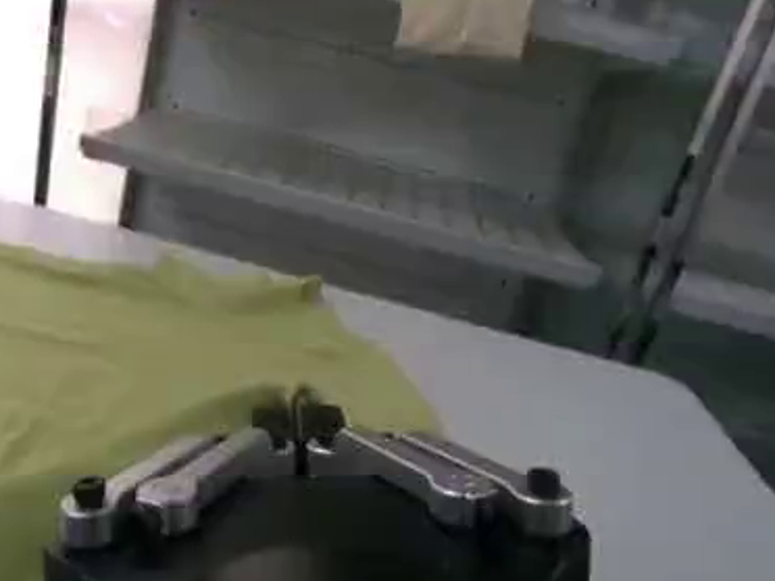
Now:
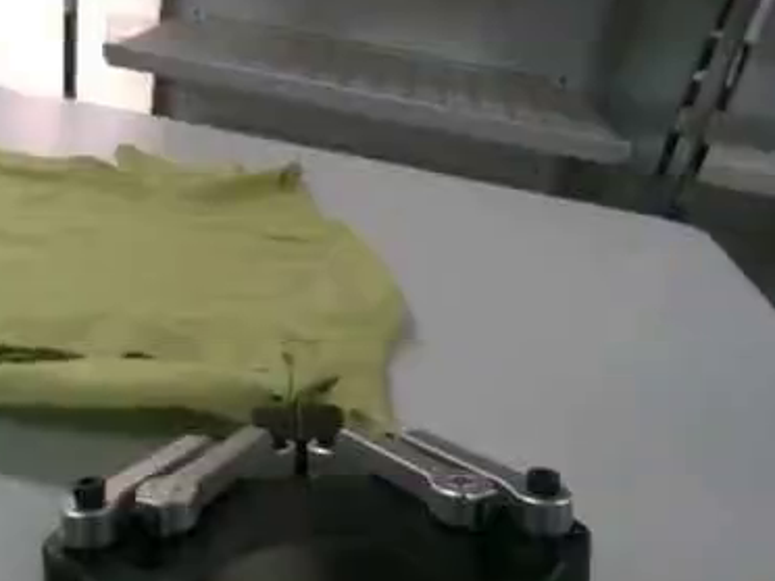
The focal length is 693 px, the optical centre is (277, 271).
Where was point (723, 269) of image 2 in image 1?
[711, 430]
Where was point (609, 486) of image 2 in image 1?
out of view
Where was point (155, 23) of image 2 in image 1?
[133, 117]
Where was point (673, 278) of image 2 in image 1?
[664, 440]
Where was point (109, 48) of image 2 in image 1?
[86, 140]
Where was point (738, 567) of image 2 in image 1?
out of view
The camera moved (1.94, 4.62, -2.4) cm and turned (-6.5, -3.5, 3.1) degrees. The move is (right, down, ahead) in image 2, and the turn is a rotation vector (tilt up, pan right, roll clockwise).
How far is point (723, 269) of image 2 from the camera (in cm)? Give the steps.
In image 1: (711, 430)
Lens distortion: small
Corrected for the turn = (711, 430) rotated by (6.5, 3.5, -3.1) degrees = (770, 329)
Parallax in y = 329 - 269 = 60 px
Pixels from centre = 329 - 271 = 58 px
Depth = (focal length * move down - pixels from centre * move ahead) / parallax = (693 * 4.62 - 58 * (-2.4)) / 60 = (3201.66 - (-139.2)) / 60 = 3340.86 / 60 = 55.7 cm
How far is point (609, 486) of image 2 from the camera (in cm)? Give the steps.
In image 1: out of view, so can't triangulate
Depth ~ 30.7 cm
